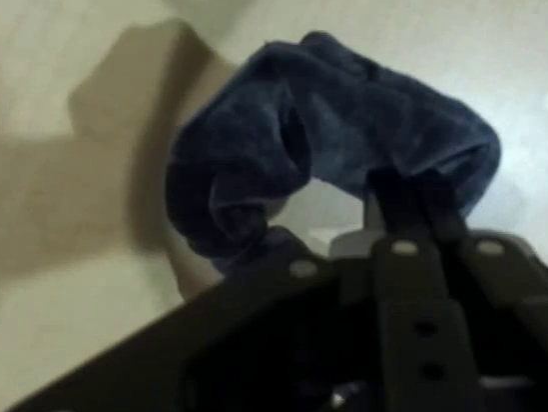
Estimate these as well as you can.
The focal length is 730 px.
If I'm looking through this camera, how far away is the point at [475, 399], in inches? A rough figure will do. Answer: The point at [475, 399] sits about 3 inches away.
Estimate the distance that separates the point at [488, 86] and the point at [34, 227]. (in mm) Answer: Straight line: 159 millimetres.
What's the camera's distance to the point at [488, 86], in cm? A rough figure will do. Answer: Somewhere near 25 centimetres.
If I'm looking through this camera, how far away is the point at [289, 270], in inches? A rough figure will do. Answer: Somewhere near 5 inches.
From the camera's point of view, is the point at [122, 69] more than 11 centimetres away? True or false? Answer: True.
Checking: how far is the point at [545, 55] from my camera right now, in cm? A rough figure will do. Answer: Roughly 25 centimetres.
